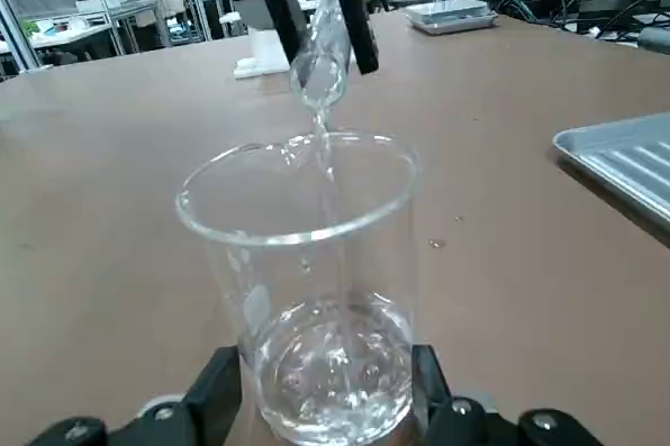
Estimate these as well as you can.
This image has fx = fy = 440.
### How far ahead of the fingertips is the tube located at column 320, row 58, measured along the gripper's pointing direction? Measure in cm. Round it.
approx. 4 cm

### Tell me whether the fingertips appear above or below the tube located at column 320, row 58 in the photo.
below

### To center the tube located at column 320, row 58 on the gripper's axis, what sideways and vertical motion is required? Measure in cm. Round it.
0 cm left, 11 cm up

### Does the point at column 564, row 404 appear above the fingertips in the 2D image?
no

